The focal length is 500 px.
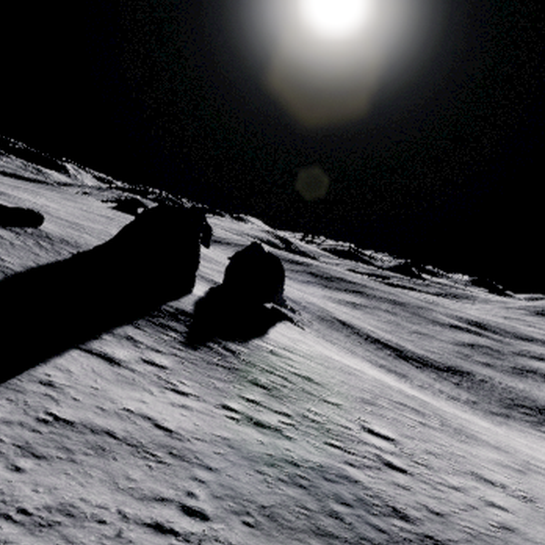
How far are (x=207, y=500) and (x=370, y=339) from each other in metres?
64.2

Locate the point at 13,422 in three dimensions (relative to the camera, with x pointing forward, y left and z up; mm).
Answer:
(13883, 6651, -3837)

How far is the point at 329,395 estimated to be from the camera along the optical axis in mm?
24801

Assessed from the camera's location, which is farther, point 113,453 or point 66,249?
point 66,249

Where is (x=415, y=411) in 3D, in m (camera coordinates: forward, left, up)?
(29.43, -8.46, -8.05)

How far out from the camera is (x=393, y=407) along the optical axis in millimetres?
27168

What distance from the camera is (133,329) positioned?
24902 millimetres

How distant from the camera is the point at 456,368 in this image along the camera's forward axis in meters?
79.3

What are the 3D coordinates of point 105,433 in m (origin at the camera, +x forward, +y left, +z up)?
(14.67, 4.55, -4.41)

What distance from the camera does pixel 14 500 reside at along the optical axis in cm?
1108

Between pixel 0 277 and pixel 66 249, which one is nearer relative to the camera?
pixel 0 277

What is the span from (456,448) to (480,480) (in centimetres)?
343

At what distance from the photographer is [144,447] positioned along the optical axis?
1453cm

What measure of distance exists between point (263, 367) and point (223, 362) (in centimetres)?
245

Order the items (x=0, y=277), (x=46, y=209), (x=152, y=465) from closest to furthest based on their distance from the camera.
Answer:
(x=152, y=465), (x=0, y=277), (x=46, y=209)

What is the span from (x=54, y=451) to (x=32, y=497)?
1.85m

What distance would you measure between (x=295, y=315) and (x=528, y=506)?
135 ft

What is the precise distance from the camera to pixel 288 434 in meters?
18.3

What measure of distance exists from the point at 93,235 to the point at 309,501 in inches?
1506

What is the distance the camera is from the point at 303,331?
48.1 meters

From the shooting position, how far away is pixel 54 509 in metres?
11.1

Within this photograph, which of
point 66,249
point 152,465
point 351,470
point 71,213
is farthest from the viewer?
point 71,213

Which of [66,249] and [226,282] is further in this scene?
[226,282]
